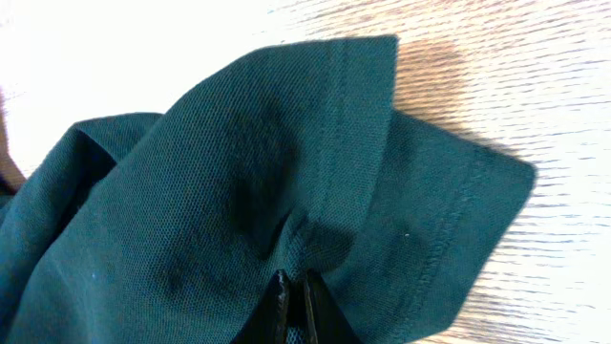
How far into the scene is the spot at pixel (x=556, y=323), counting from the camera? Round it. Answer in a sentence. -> The camera is 4 inches from the spot at pixel (x=556, y=323).
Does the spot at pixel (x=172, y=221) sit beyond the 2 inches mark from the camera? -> Yes
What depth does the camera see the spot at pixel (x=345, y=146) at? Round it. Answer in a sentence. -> The camera is 4 inches from the spot at pixel (x=345, y=146).
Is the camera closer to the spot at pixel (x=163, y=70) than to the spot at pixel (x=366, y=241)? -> No
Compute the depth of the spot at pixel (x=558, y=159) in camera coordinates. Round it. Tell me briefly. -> Close to 4 inches.
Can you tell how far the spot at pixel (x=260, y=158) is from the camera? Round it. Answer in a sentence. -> That's 4 inches.
